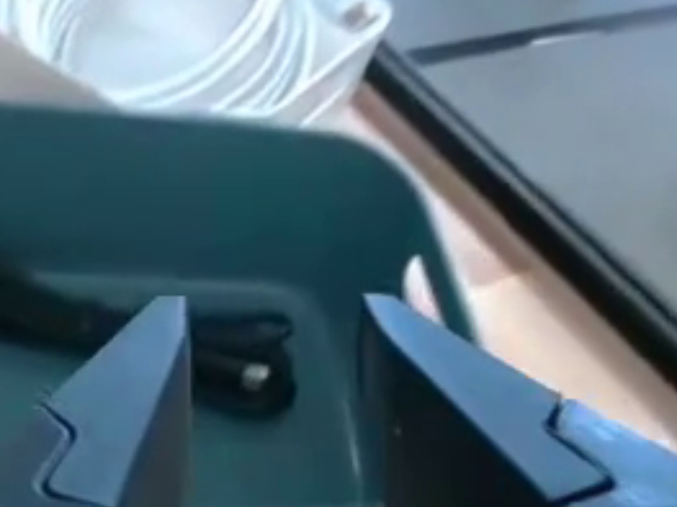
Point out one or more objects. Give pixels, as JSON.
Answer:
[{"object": "folded cable", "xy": [101, 320]}]

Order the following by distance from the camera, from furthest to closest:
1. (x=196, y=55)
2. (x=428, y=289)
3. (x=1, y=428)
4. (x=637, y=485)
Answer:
(x=196, y=55)
(x=428, y=289)
(x=1, y=428)
(x=637, y=485)

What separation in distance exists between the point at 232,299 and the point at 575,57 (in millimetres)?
2231

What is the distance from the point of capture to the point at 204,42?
422 millimetres

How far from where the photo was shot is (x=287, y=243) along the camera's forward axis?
1.136ft

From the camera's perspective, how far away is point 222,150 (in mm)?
314

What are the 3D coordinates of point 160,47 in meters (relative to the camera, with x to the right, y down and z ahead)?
(-0.093, -0.107, 0.423)

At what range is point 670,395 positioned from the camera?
0.39 m

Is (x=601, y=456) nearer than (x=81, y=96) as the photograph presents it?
Yes

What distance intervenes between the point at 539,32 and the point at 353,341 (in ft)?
7.47

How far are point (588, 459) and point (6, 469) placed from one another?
0.147 ft

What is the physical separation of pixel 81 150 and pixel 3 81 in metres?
0.10

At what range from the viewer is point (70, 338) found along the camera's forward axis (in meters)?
0.31

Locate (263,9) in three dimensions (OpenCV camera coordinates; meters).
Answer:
(-0.034, -0.109, 0.368)

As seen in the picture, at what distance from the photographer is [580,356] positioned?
396 millimetres

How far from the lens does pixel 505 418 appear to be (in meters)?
0.08

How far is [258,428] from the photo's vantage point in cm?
31.6

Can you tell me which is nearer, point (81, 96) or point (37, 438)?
point (37, 438)
